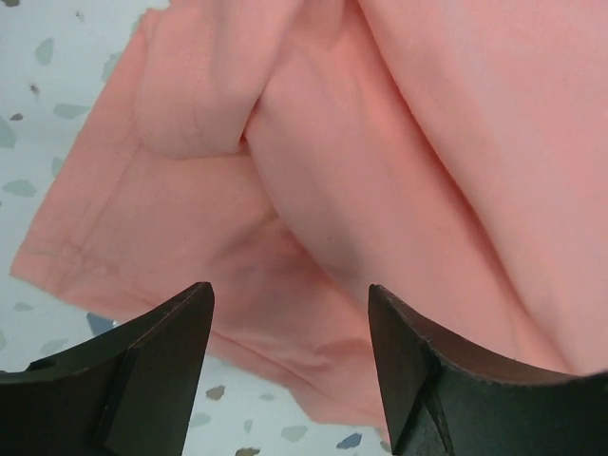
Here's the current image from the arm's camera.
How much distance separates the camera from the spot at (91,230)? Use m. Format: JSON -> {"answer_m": 0.178}
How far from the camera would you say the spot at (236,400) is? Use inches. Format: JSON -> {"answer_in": 8.1}
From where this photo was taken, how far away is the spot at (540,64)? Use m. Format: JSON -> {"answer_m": 0.179}
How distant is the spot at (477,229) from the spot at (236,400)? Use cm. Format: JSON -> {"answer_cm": 16.0}
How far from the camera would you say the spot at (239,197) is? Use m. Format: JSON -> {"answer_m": 0.182}
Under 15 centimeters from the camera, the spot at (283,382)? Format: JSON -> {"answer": false}
